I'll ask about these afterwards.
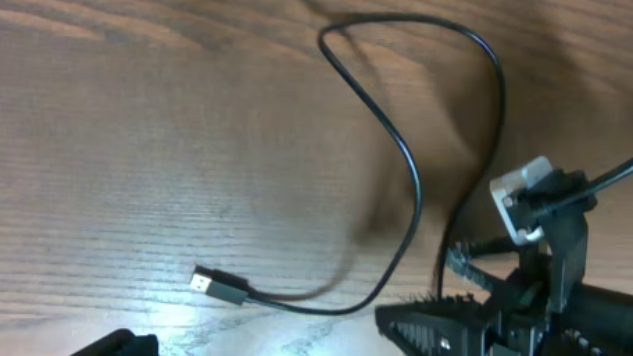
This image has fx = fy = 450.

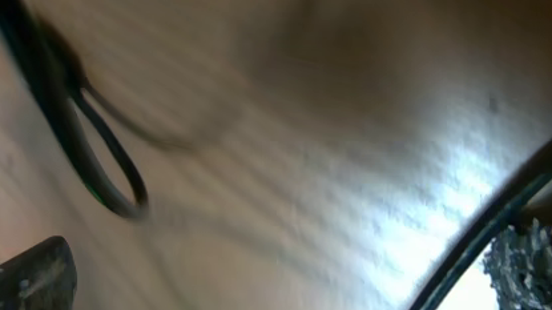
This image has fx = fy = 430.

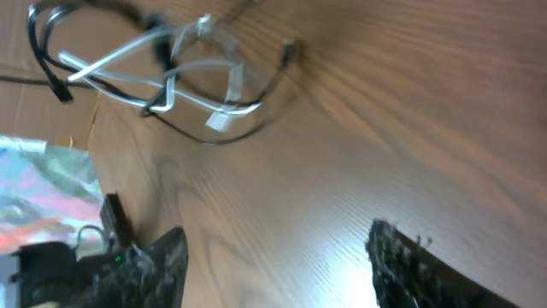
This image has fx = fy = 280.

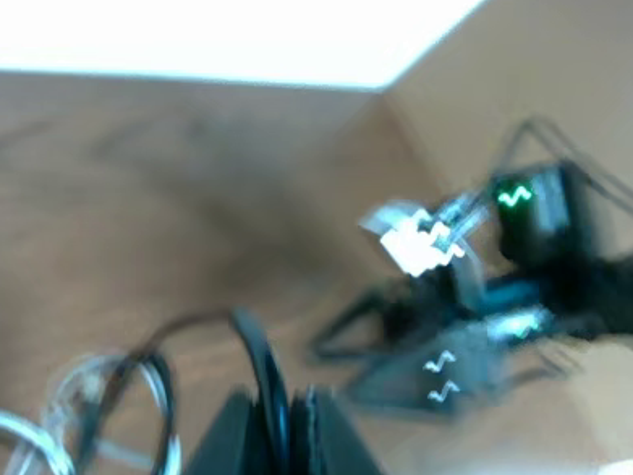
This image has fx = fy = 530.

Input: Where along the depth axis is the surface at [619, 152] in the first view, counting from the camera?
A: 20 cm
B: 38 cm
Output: B
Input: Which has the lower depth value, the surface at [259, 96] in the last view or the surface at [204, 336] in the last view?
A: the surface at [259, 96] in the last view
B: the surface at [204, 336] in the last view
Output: B
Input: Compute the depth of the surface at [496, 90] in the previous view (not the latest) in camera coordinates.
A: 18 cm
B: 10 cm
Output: A
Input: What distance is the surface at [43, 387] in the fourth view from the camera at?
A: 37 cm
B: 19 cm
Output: A
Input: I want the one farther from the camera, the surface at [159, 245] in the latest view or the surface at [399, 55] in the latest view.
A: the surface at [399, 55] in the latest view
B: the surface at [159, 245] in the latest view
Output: A
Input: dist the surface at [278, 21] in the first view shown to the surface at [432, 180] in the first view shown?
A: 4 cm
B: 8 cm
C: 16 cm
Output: C
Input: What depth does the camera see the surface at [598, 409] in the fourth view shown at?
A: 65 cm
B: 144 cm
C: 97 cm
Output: C
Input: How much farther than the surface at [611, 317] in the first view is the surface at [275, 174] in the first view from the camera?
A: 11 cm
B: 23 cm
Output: A
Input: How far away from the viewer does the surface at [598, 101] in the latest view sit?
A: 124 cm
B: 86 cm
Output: B
